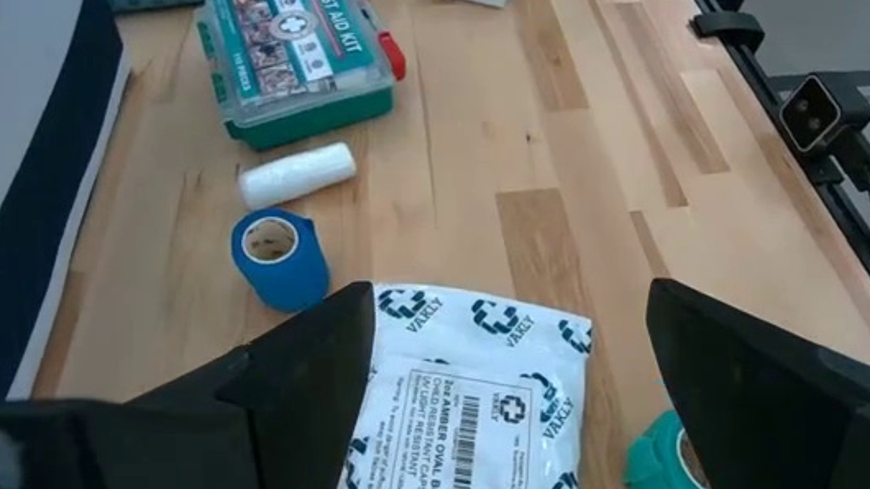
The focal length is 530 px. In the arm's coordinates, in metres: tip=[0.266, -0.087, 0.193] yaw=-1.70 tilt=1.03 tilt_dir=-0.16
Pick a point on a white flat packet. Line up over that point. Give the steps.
White flat packet: pixel (465, 388)
Where the gripper would land: (476, 479)
Error right in the picture ≈ -0.005 m
Error up in the picture ≈ 0.039 m
Picture right, in the arm's axes = (cos(yaw), sin(yaw)) = (cos(-1.70), sin(-1.70)) = (-0.129, -0.992)
Picture up, in the arm's axes = (-sin(yaw), cos(yaw)) = (0.992, -0.129)
Move = error right × picture right + error up × picture up = -0.005 × (-0.129, -0.992) + 0.039 × (0.992, -0.129) = (0.039, 0.000) m
Goal = tip + move = (0.266, -0.087) + (0.039, 0.000) = (0.305, -0.087) m
Distance to move = √(0.039² + 0.000²) = 0.039 m
Lined up to begin with (within 0.02 m)? 0.039 ≥ 0.02, so no
